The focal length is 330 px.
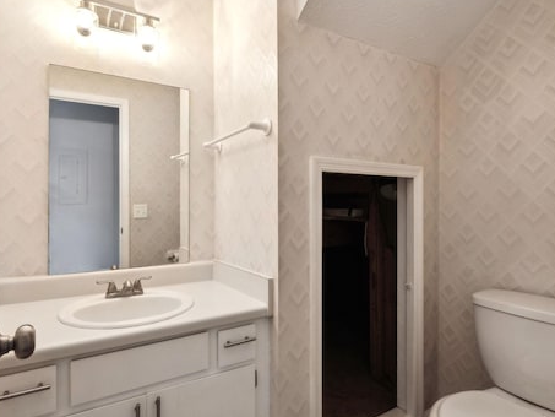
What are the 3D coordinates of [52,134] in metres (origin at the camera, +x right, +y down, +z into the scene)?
(-1.06, -0.35, 1.49)

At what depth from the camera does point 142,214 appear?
69.1 inches

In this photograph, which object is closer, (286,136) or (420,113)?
(286,136)

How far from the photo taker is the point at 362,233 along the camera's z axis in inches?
122

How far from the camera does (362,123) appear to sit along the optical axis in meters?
1.65

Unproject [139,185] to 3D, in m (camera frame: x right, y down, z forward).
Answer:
(-0.75, -0.12, 1.75)

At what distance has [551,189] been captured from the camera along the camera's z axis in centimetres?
158

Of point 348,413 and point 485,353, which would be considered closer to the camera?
point 485,353

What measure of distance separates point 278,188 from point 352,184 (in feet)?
3.86

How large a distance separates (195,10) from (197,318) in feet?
5.55

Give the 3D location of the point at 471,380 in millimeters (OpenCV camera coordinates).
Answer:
(1041, 931, 1843)

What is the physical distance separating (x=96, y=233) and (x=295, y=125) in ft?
3.68

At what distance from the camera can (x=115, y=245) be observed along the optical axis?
166cm

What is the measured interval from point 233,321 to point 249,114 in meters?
0.94

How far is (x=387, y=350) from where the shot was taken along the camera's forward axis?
7.22ft

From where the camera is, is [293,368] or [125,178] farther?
[125,178]

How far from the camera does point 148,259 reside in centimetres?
174

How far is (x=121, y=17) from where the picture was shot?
1654 millimetres

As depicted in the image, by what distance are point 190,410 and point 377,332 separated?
1.41m

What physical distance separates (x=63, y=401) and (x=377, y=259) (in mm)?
1774

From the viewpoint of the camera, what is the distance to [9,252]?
1386 millimetres
